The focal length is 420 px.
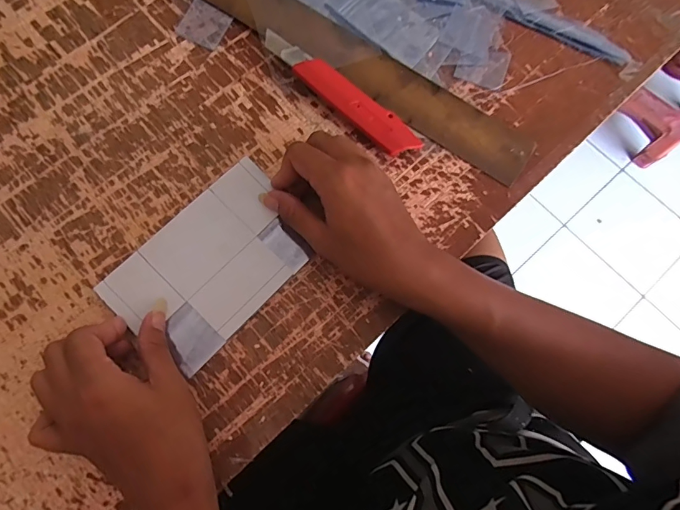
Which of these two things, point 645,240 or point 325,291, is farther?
point 645,240

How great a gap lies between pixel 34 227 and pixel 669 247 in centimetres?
170.9

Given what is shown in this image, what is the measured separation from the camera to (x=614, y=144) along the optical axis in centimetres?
152.2

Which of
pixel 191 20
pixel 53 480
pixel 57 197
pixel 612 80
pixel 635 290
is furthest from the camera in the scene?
pixel 635 290

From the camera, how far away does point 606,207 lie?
1.473 m

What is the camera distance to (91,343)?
26.6 centimetres

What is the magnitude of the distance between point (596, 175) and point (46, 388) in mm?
1640

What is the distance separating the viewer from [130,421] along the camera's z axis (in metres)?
0.243

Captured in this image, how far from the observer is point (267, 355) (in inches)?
13.24

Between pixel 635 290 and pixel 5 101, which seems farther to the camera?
pixel 635 290

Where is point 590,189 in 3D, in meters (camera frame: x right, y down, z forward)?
(0.807, -0.213, 1.476)

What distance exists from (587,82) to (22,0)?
0.564 m

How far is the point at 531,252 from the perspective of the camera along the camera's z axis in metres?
1.549

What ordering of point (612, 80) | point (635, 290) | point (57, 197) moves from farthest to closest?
1. point (635, 290)
2. point (612, 80)
3. point (57, 197)

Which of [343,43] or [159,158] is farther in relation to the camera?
[343,43]

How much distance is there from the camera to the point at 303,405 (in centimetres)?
33.2

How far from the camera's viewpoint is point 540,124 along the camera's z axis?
1.391 ft

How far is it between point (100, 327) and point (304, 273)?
0.163 meters

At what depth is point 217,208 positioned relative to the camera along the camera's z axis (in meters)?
0.352

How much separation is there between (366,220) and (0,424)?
0.315 meters

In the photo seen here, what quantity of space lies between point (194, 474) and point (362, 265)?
18.1 centimetres

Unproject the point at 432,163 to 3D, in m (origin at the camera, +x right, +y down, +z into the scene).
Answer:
(0.083, -0.084, 0.401)

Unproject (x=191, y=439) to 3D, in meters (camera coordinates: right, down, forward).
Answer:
(-0.099, 0.122, 0.266)
